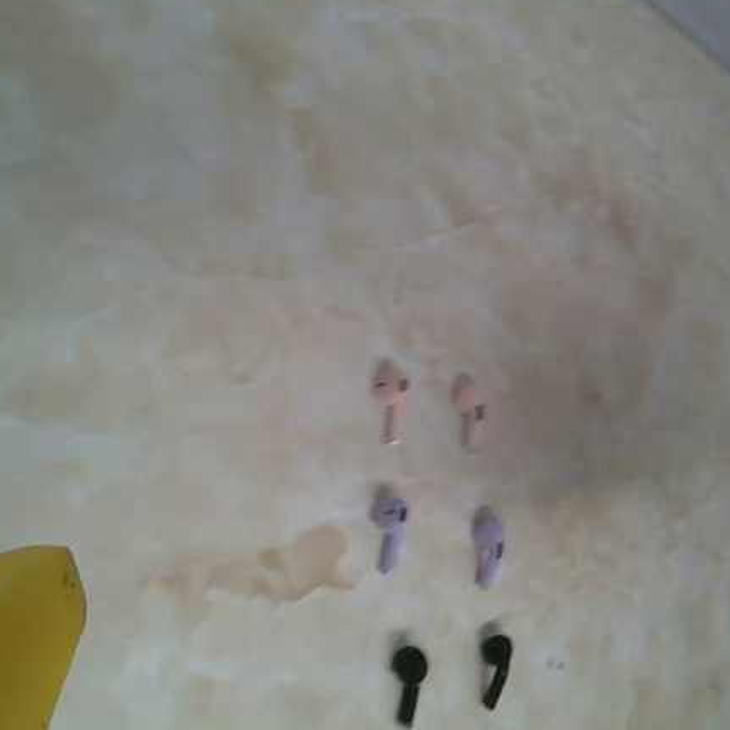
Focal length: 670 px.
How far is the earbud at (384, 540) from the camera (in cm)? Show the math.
Physical size: about 3.0 cm
Opposite edges: (379, 568), (392, 498)
Size in the image = sqrt((392 - 379)^2 + (568 - 498)^2) = 71 px
Distance from the camera = focal length * physical size / size in the image = 670 * 3.0 / 71 = 28.3 cm
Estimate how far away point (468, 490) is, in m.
0.327
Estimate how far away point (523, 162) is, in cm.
40.6
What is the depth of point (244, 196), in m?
0.275
